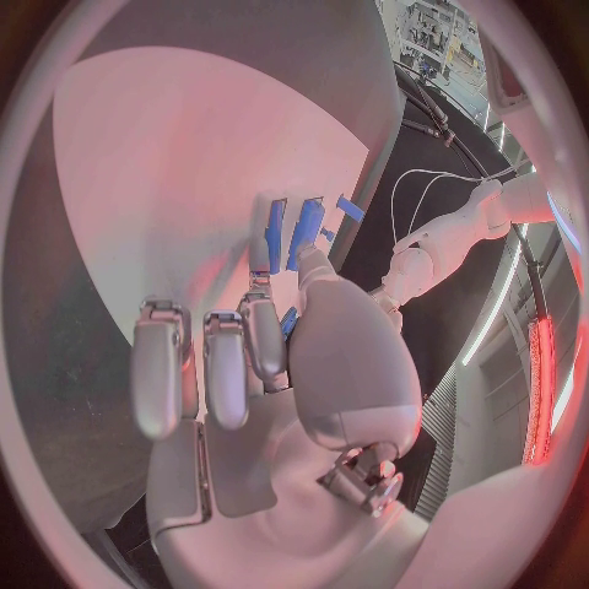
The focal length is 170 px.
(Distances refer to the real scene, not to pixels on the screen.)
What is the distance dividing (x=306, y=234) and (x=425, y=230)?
348 millimetres

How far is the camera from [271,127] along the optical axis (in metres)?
0.092

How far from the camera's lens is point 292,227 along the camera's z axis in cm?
17.2

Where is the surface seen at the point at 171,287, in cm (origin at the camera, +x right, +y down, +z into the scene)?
(-7.7, -0.3, 9.2)

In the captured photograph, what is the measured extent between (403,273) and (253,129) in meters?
0.363

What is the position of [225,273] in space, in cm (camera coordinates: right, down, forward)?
(-5.3, -1.4, 13.2)

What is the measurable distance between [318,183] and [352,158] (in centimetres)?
11.1

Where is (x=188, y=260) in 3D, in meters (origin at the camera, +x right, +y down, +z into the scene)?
(-0.065, -0.017, 0.095)

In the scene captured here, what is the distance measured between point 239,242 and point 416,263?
0.362 m

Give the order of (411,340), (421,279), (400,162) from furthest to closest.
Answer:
(411,340) > (400,162) > (421,279)

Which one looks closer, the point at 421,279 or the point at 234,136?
the point at 234,136

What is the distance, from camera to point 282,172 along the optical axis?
4.93 inches

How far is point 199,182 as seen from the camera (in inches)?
2.97

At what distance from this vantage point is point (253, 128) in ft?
0.269

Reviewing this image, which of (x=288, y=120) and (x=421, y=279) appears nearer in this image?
(x=288, y=120)

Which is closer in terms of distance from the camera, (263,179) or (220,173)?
(220,173)

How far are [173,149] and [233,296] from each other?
11.8 cm

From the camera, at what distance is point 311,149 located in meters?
0.137

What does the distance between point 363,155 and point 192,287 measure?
0.336 metres

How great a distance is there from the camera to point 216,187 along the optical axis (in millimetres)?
86

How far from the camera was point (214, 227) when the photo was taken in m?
0.100

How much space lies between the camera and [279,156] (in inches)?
4.42

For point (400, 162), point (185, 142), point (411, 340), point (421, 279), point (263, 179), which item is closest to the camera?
point (185, 142)
